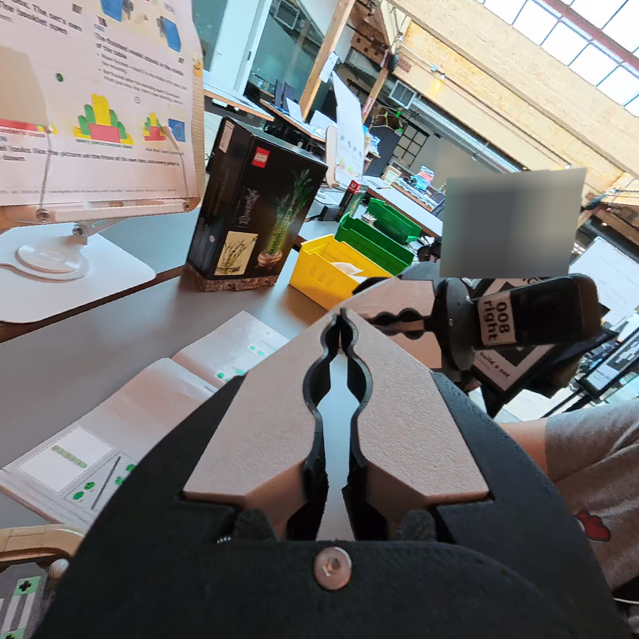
1. Measure the yellow bin at pixel [324, 275] to the spot at pixel [22, 156], straight line. A rough figure will do.
approx 50 centimeters
2. Distance between the dark set box at pixel [249, 208] and the open instruction booklet at pixel [145, 412] please
A rough figure will do.
34 centimeters or so.
3. Could you estimate how far the dark set box at pixel [249, 208] is from the camera? A rough figure will do.
I'd estimate 54 centimeters.
4. What is the distance between the camera and the yellow bin at pixel [324, 275]? A rough figure will do.
Maybe 72 centimeters.
